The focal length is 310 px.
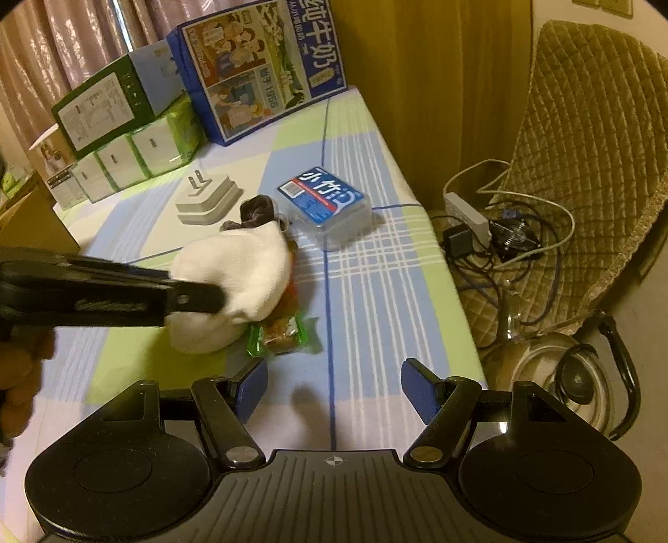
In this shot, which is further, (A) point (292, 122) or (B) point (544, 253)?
(B) point (544, 253)

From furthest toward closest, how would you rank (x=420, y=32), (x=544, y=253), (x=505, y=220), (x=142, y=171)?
1. (x=505, y=220)
2. (x=544, y=253)
3. (x=420, y=32)
4. (x=142, y=171)

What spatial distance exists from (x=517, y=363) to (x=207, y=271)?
0.340m

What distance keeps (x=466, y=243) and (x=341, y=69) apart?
1.448 ft

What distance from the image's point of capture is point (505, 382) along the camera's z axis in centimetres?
30.5

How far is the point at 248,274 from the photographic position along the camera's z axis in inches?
8.05

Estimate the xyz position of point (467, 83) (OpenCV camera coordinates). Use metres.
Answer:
(0.313, -0.449, 0.601)

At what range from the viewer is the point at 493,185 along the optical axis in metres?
0.771

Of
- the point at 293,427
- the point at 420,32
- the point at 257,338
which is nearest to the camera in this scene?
the point at 293,427

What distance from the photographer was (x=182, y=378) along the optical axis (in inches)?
8.07

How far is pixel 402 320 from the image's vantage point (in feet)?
0.681

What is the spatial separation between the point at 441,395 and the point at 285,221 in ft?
0.708

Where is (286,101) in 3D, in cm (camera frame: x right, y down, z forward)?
(-8.3, -30.3, 49.7)

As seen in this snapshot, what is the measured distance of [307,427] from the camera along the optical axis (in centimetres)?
16.8

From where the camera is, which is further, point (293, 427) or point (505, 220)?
point (505, 220)

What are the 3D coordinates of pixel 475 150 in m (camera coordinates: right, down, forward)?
(0.374, -0.326, 0.734)

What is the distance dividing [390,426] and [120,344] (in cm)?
24.4

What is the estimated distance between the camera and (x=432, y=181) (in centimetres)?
79.2

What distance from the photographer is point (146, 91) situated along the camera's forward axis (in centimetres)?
36.6

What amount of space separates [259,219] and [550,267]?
2.053ft

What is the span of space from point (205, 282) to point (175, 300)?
44 millimetres

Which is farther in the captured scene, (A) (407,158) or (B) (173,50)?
(A) (407,158)

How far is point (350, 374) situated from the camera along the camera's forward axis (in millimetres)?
187
